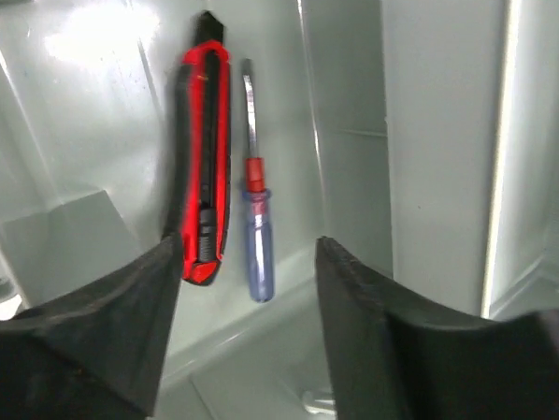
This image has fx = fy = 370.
The fingertips would come level with the blue screwdriver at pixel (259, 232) after a forward move of 3 in.
